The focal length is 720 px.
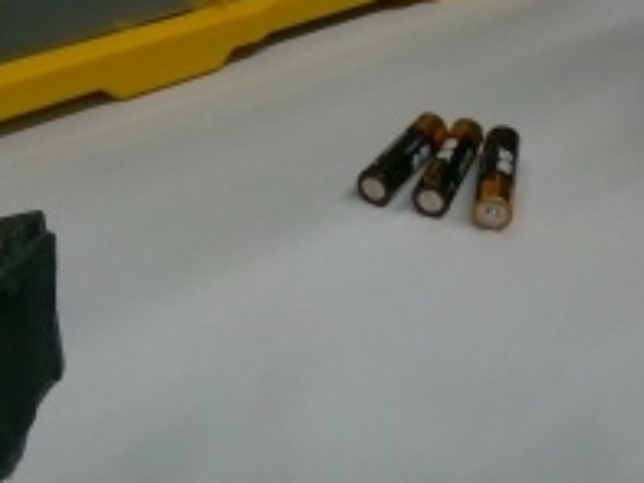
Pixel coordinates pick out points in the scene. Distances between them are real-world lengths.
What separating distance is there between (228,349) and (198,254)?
43 millimetres

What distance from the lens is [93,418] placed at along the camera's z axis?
7.50 inches

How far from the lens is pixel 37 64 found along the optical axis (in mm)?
288

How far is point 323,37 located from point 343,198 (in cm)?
13.6

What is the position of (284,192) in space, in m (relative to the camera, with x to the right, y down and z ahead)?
(-0.014, -0.018, 0.265)

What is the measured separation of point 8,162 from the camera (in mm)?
279

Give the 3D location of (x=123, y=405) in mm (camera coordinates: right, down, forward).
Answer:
(-53, 44, 193)

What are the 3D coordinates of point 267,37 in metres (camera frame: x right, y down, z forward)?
(-0.028, -0.104, 0.363)

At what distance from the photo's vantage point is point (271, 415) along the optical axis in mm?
191

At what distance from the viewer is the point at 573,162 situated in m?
0.280

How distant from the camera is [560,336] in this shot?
211mm

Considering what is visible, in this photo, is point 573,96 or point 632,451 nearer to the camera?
point 632,451

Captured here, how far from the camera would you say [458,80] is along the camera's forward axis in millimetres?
331

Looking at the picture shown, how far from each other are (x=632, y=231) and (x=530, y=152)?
0.182 feet

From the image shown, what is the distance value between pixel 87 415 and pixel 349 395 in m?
0.070

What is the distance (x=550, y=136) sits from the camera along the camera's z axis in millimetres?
293

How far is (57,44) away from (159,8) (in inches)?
1.86

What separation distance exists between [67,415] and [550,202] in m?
0.177

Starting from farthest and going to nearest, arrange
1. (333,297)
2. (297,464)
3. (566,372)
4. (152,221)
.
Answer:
(152,221), (333,297), (566,372), (297,464)

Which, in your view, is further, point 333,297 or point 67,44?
point 67,44

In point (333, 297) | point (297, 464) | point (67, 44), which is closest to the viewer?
point (297, 464)

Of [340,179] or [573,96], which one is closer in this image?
[340,179]

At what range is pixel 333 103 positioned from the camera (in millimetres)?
313
